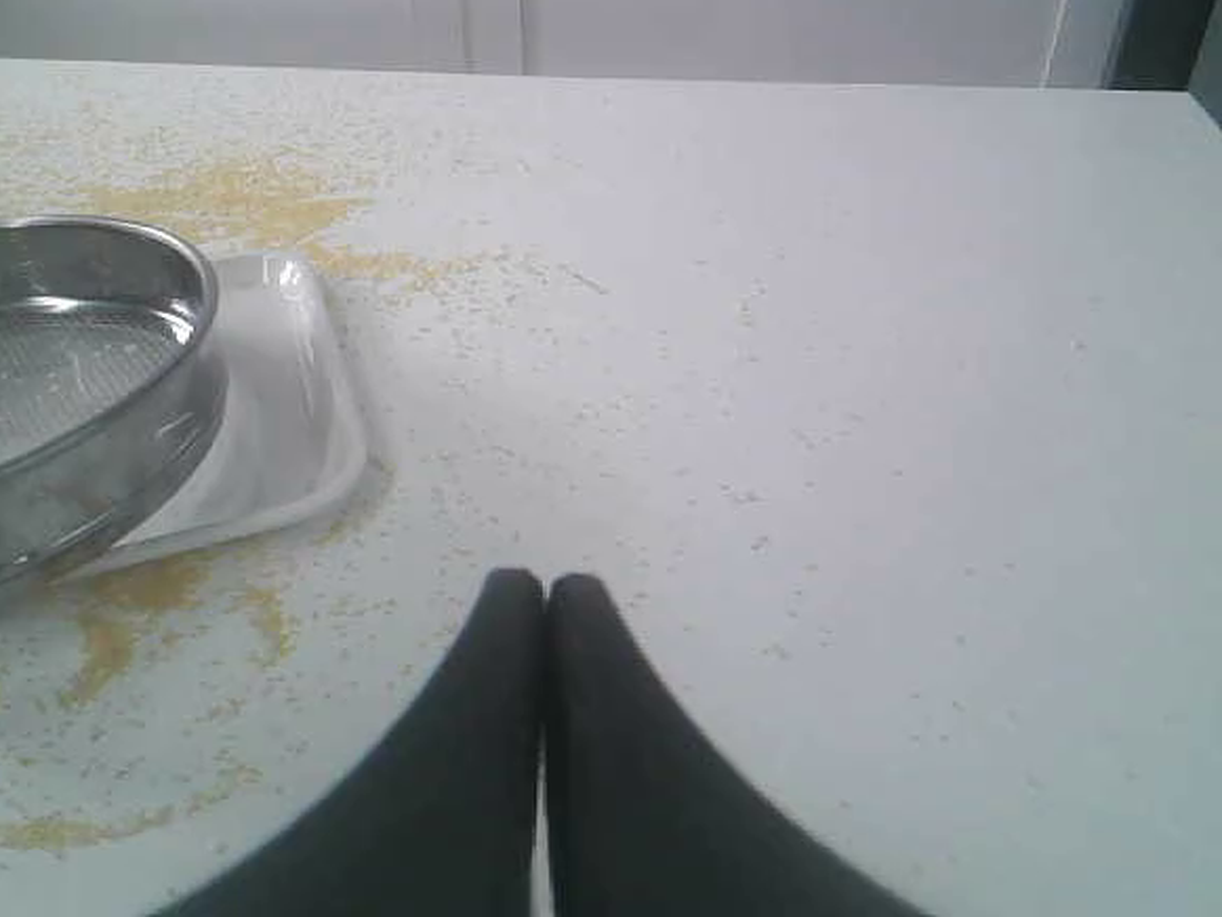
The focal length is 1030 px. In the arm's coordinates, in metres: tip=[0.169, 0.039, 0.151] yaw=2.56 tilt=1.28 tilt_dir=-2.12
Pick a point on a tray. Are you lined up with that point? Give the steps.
Tray: pixel (299, 415)
Going straight down, the gripper lands: below the image
Offset right in the image ≈ -0.111 m
Offset up in the image ≈ 0.243 m
Image right, in the arm's axes = (cos(yaw), sin(yaw)) = (cos(2.56), sin(2.56)) = (-0.836, 0.549)
Image up, in the arm's axes = (-sin(yaw), cos(yaw)) = (-0.549, -0.836)
Move = offset right · image right + offset up · image up = -0.111 · (-0.836, 0.549) + 0.243 · (-0.549, -0.836) = (-0.041, -0.264) m
Goal = tip + move = (0.169, 0.039) + (-0.041, -0.264) = (0.128, -0.225) m
Distance to move = √((-0.041)² + (-0.264)²) = 0.267 m
Lined up (within 0.02 m)? 0.267 ≥ 0.02, so no
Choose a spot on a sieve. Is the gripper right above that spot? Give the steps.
Sieve: pixel (24, 400)
Going straight down, the gripper lands: below the image
Offset right in the image ≈ -0.221 m
Offset up in the image ≈ 0.253 m
Image right, in the arm's axes = (cos(yaw), sin(yaw)) = (cos(2.56), sin(2.56)) = (-0.836, 0.549)
Image up, in the arm's axes = (-sin(yaw), cos(yaw)) = (-0.549, -0.836)
Move = offset right · image right + offset up · image up = -0.221 · (-0.836, 0.549) + 0.253 · (-0.549, -0.836) = (0.046, -0.333) m
Goal = tip + move = (0.169, 0.039) + (0.046, -0.333) = (0.215, -0.294) m
Distance to move = √(0.046² + (-0.333)²) = 0.336 m
Lined up (within 0.02 m)? 0.336 ≥ 0.02, so no
